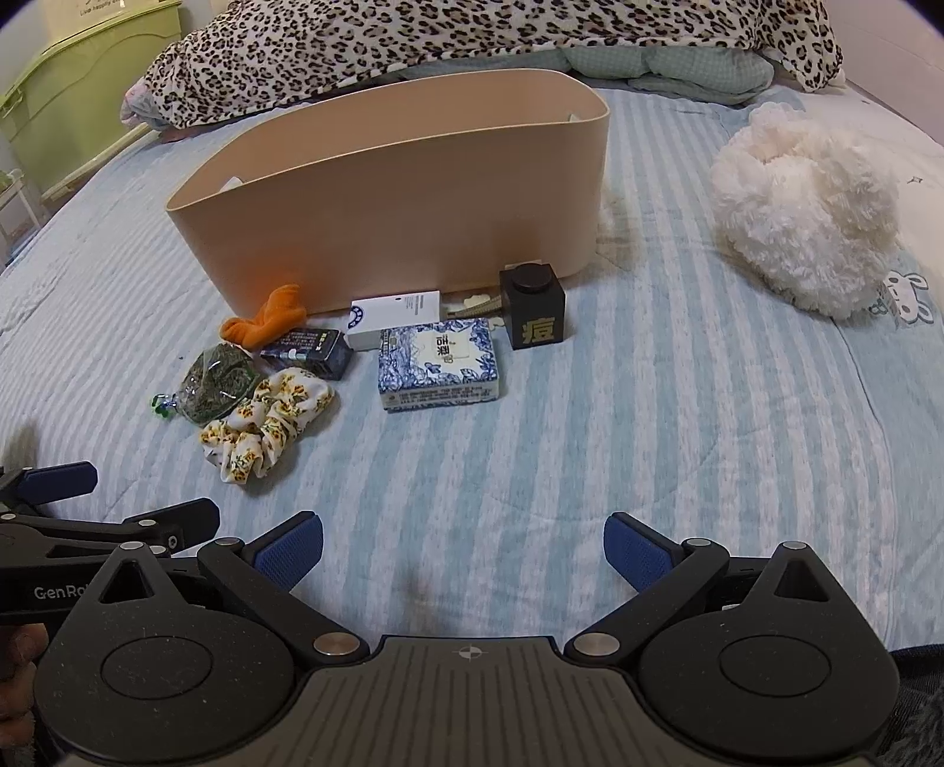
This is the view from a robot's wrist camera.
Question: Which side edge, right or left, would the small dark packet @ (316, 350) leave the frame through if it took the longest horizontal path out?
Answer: right

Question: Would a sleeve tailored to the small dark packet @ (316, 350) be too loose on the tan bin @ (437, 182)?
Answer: no

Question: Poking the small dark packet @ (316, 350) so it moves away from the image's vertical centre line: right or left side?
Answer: right

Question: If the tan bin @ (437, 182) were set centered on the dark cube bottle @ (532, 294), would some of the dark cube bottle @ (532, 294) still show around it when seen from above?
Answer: no

